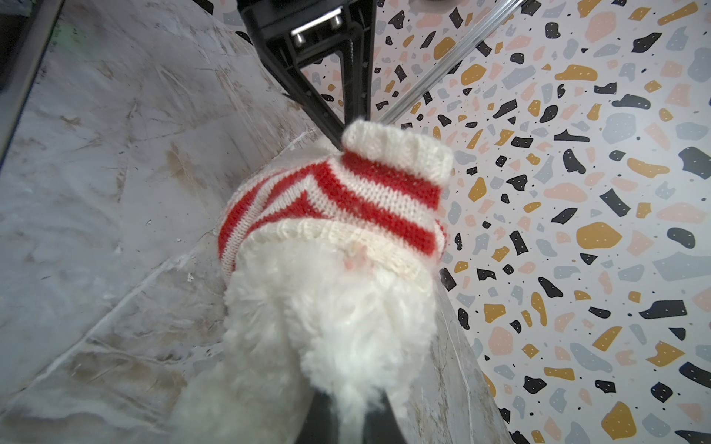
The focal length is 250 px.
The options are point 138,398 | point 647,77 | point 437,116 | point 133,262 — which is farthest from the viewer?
point 437,116

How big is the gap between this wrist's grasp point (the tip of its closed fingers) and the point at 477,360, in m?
0.67

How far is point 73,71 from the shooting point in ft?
0.75

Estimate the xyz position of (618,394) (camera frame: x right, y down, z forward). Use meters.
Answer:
(0.503, 0.308, 0.467)

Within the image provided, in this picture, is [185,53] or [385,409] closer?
[385,409]

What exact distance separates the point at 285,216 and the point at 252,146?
299 mm

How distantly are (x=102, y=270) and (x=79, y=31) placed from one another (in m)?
0.24

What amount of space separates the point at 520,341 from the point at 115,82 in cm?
80.5

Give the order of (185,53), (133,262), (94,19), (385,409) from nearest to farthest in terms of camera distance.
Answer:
1. (385,409)
2. (133,262)
3. (94,19)
4. (185,53)

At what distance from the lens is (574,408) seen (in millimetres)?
499

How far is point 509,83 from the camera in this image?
66.7cm

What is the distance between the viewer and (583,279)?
524 mm

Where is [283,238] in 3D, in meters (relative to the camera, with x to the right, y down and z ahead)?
(-0.026, 0.007, 0.096)

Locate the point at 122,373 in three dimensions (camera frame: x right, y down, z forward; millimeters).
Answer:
(-144, 92, 158)

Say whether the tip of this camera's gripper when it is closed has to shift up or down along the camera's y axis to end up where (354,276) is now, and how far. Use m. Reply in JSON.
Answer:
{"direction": "up", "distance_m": 0.033}

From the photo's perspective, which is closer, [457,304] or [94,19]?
[94,19]

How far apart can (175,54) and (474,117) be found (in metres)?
0.70

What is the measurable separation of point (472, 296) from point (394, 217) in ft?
2.17

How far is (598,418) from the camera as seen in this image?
18.80 inches

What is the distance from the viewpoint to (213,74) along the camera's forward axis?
375 mm

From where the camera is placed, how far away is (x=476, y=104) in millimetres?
712

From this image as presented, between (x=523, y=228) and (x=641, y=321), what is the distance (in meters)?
0.24

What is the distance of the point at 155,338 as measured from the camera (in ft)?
0.59

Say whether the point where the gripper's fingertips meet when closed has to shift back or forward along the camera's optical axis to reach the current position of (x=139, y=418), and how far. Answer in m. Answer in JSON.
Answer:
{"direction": "forward", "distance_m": 0.060}

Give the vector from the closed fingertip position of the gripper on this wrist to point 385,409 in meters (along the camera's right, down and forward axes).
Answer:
(0.011, -0.003, -0.028)

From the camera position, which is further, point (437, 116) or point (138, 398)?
point (437, 116)

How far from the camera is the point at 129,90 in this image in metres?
0.26
